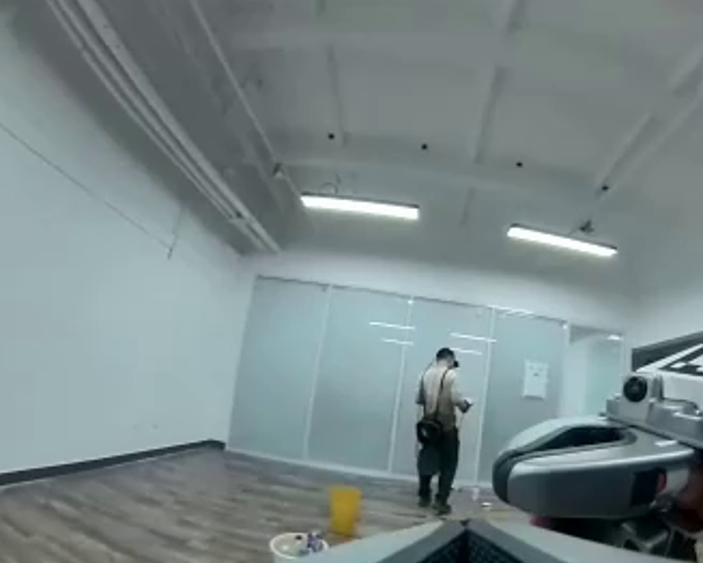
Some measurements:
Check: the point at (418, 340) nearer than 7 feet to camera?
no
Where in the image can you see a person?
(439, 428)
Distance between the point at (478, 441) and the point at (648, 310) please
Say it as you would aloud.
eleven feet
